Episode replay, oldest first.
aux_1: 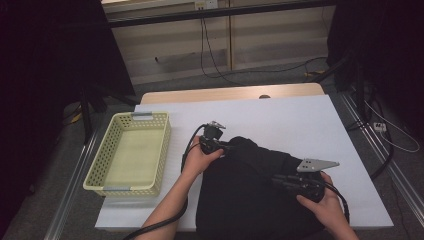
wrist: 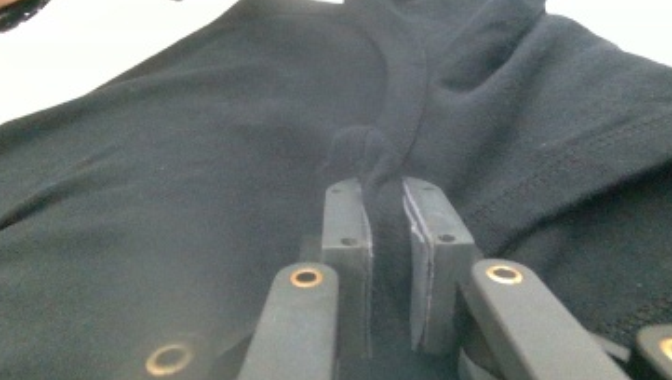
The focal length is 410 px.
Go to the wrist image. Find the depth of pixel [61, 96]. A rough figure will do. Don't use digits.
Twenty-seven centimetres.

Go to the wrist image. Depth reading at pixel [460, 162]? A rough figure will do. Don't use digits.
Thirteen centimetres.

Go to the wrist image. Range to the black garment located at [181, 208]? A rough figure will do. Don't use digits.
Seventeen centimetres.

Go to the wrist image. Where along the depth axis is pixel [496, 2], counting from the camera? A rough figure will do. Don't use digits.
Eighteen centimetres.

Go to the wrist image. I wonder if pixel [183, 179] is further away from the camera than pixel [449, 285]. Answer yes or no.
Yes.

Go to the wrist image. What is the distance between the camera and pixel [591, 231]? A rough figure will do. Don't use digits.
Ten centimetres.

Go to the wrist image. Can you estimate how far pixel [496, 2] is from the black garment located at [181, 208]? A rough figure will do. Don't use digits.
Seventeen centimetres.

